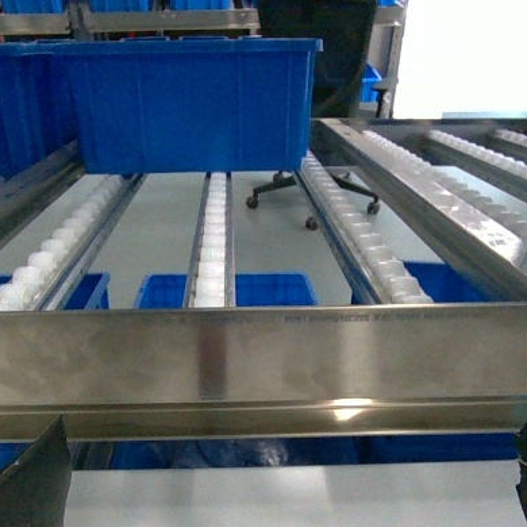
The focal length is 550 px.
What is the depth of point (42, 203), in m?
0.66
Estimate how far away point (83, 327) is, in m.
0.31
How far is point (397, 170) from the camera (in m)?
0.68
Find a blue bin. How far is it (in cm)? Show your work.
Location: (165, 106)
Endpoints: (77, 108), (310, 102)
Apparent size = √((310 − 77)² + (108 − 102)²) = 233 px
True size ≈ 31.3 cm
Depth = focal length × true size / apparent size = 550 × 31.3 / 233 = 73.9 cm
